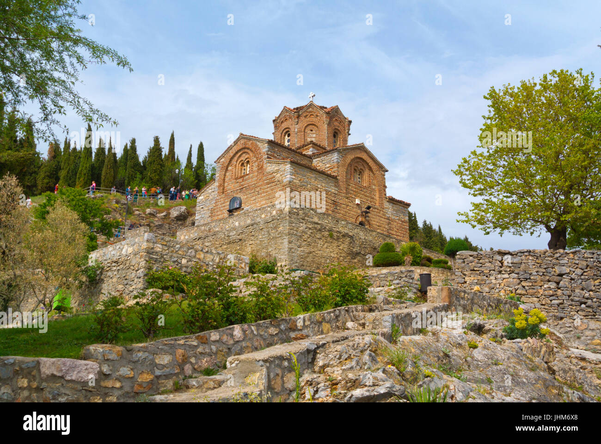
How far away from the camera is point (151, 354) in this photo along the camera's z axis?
6230 millimetres

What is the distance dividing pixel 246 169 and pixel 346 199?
6.27 metres

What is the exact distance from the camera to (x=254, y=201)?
82.6 feet

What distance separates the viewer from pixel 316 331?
9.12m

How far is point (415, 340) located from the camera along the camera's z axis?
9.14 metres

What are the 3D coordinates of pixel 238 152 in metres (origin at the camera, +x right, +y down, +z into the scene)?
(-3.82, -4.24, 27.33)

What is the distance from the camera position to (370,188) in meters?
28.7

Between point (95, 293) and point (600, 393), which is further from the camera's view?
point (95, 293)

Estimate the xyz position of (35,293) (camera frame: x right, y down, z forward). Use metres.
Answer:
(-8.44, 2.29, 14.19)

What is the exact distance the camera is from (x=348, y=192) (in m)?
26.8

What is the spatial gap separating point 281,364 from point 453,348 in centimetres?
467

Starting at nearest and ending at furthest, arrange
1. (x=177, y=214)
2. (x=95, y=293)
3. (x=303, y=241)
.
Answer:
(x=95, y=293) < (x=303, y=241) < (x=177, y=214)

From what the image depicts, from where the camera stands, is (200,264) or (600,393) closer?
(600,393)

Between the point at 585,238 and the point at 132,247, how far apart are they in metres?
20.3

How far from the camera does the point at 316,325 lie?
9172 mm

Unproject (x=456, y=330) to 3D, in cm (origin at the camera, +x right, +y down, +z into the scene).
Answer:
(380, 266, 1088)

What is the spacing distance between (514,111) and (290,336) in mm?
16005

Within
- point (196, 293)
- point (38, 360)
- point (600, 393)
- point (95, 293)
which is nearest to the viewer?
point (38, 360)

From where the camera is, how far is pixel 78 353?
21.0ft

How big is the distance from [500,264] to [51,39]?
50.5ft

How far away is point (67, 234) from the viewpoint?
17312 millimetres

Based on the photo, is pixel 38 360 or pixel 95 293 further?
pixel 95 293
